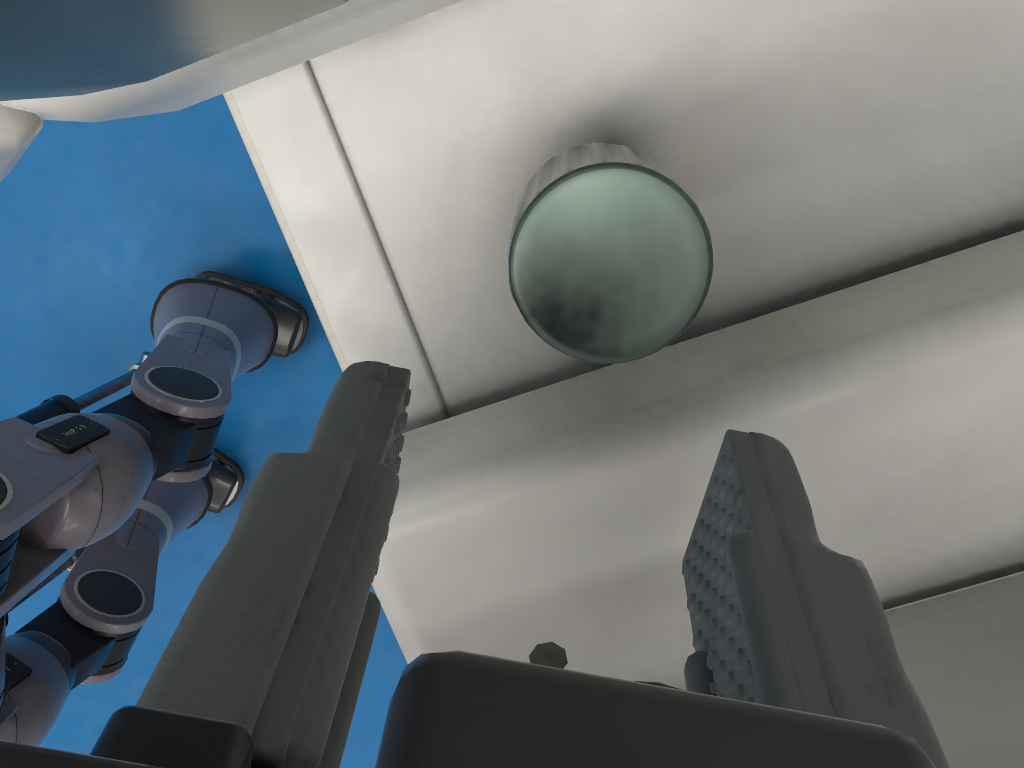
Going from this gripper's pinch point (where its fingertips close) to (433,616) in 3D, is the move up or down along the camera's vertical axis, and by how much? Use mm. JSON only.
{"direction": "down", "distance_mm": 41}

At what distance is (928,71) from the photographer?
23.7 centimetres

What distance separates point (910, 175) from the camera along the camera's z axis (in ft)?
0.803

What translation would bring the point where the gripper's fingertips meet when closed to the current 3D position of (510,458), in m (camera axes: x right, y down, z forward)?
(-0.007, 0.003, 0.062)

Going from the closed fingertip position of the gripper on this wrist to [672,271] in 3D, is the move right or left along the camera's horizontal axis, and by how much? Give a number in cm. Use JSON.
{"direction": "right", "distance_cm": 2.1}

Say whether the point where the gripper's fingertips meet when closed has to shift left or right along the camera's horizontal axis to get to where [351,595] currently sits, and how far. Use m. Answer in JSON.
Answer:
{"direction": "left", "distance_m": 0.024}

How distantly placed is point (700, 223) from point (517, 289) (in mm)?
33

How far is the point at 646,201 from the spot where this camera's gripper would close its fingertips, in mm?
47

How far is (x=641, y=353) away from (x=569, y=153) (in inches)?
1.80

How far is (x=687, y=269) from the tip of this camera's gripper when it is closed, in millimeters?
41

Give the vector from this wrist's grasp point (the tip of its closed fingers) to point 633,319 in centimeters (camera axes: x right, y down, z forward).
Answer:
(1.4, -2.5, 0.9)

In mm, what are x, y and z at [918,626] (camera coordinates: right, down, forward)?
(88, 53, 209)

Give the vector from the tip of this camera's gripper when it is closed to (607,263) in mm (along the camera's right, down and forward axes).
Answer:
(10, -35, 6)

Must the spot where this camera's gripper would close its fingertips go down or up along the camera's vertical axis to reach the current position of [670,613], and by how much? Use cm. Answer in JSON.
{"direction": "down", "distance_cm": 4.0}

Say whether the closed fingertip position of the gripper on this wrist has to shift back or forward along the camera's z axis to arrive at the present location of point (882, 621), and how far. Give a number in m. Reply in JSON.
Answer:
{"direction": "back", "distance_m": 0.043}

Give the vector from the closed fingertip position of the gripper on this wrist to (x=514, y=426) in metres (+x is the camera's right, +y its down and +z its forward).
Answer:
(-0.006, -0.004, 0.076)

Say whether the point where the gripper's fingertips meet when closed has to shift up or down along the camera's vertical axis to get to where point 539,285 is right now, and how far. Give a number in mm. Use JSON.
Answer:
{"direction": "up", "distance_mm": 31}

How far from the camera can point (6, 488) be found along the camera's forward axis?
2.558 ft

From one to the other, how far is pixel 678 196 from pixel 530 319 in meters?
0.032

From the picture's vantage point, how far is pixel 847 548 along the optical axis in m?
0.218
